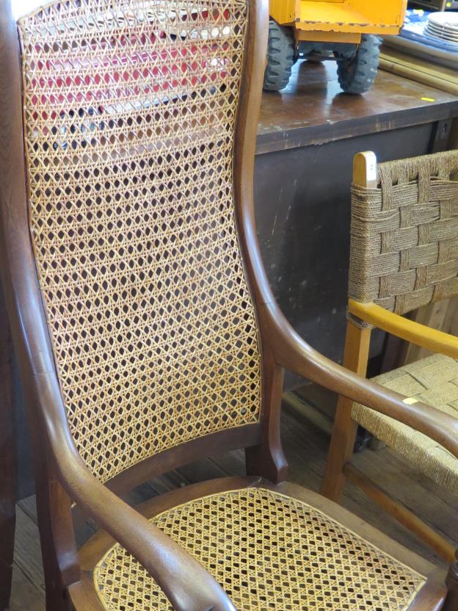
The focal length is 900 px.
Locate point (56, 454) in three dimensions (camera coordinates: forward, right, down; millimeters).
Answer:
(1114, -218, 188)

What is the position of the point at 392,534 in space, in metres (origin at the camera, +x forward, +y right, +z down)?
(2.00, 0.37, 0.52)

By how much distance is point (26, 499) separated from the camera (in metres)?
2.03

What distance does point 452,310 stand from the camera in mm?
2210

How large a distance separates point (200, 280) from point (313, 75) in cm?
79

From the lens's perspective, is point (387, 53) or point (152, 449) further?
point (387, 53)

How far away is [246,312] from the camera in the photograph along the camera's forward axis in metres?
1.45

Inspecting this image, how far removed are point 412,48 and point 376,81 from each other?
0.17 m

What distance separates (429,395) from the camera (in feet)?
5.73

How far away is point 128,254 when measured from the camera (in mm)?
1311

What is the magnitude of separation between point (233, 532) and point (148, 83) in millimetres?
678

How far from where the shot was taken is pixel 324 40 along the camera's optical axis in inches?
70.5

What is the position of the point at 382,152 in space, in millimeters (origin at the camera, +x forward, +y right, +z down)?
(1914, 318, -315)

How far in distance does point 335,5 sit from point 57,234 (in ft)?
3.44

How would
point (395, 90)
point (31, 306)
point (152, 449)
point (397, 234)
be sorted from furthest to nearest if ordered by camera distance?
1. point (395, 90)
2. point (397, 234)
3. point (152, 449)
4. point (31, 306)

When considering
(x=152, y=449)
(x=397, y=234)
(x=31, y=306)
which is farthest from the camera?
(x=397, y=234)

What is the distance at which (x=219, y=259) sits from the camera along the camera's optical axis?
4.67 feet

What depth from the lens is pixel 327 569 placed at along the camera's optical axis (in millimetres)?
1316

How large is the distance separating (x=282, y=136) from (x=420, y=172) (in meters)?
0.26

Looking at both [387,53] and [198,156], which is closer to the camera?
[198,156]

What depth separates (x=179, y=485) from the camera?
2.06m

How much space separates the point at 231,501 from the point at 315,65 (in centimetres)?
109

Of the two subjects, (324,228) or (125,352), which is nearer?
(125,352)
